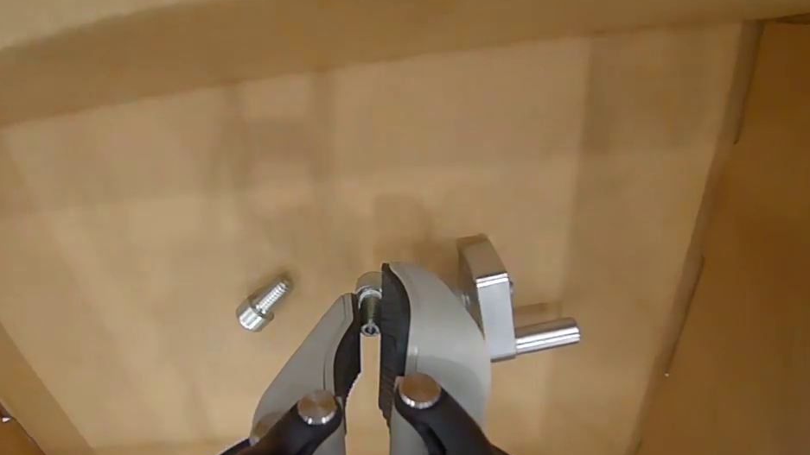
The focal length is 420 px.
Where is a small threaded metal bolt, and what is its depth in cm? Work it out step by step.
Location: (254, 313)
Edge pixels: (241, 324), (291, 281)
Size in pixels = sqrt((291 - 241)**2 + (324 - 281)**2) = 66 px
Actual size ~ 2.4 cm
Depth = focal length * actual size / size in pixels = 420 * 2.4 / 66 = 15.3 cm
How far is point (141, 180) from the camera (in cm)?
13.6
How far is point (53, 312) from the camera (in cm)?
16.2
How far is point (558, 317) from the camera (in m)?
0.158
